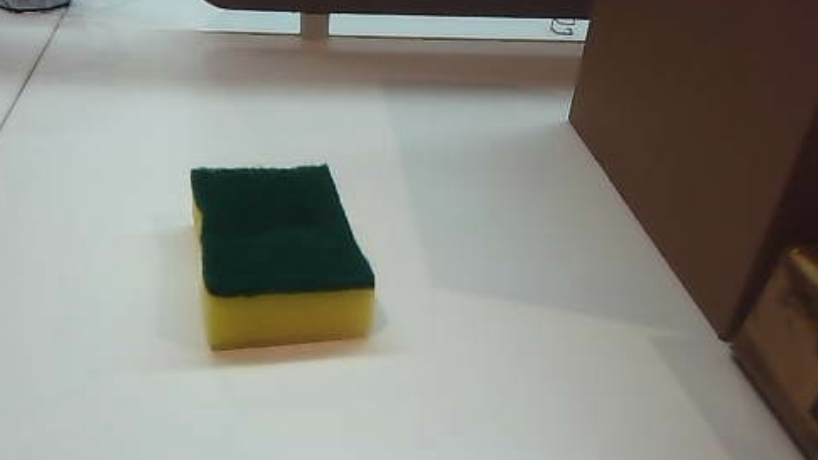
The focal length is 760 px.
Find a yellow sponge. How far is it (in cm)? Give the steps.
Position in the image: (282, 256)
Edge pixels: (200, 260), (358, 247)
Span in the image = sqrt((358 - 200)^2 + (260 - 247)^2) = 159 px
Real span ≈ 6.7 cm
Distance from the camera = focal length * real span / span in the image = 760 * 6.7 / 159 = 32.0 cm
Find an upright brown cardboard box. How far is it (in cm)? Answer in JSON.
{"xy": [726, 98], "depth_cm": 33.1}
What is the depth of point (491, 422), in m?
0.29
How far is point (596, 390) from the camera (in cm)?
30.8
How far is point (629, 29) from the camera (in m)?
0.42
